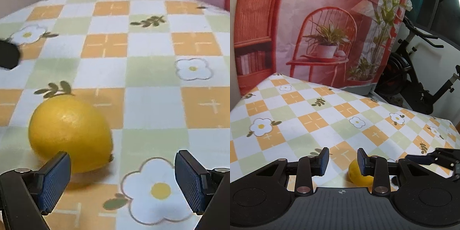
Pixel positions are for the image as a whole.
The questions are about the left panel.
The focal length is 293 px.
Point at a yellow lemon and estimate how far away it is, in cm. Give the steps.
Pixel: (70, 134)
Endpoints: (31, 116), (111, 150)
Apparent span = √((111 − 31)² + (150 − 116)²) = 87 px
Physical span ≈ 6.2 cm
Depth = focal length × physical span ÷ apparent span = 293 × 6.2 ÷ 87 = 20.9 cm
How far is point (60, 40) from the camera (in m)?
0.375
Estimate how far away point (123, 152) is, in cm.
22.9
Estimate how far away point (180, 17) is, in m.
0.397
